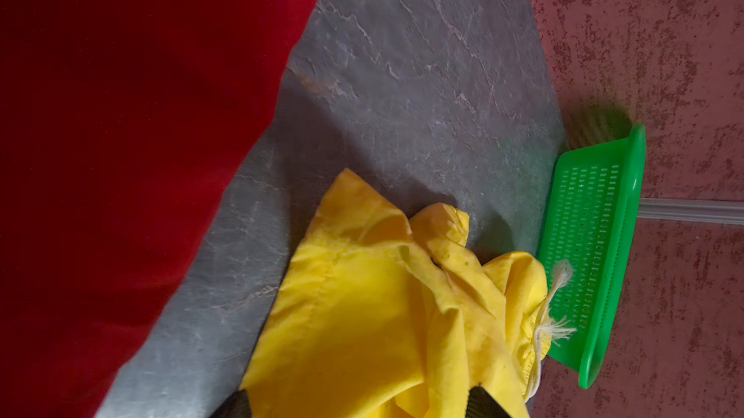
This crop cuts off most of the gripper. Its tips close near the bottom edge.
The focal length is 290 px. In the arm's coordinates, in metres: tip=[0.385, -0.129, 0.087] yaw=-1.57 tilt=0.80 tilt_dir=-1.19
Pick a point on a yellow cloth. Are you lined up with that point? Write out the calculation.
Yellow cloth: at (388, 332)
Spot straight below the gripper: (252, 325)
Offset right in the image ≈ 0.058 m
Offset up in the image ≈ -0.009 m
Image right, in the arm's axes = (cos(yaw), sin(yaw)) = (cos(-1.57), sin(-1.57)) = (0.001, -1.000)
Image up, in the arm's axes = (-sin(yaw), cos(yaw)) = (1.000, 0.001)
Move = offset right * image right + offset up * image up = 0.058 * (0.001, -1.000) + (-0.009) * (1.000, 0.001) = (-0.009, -0.058) m
New position = tip + move = (0.385, -0.129) + (-0.009, -0.058) = (0.376, -0.187) m
Distance to move = sqrt((-0.009)^2 + (-0.058)^2) = 0.059 m
Lined up (within 0.02 m)? 0.059 >= 0.02, so no
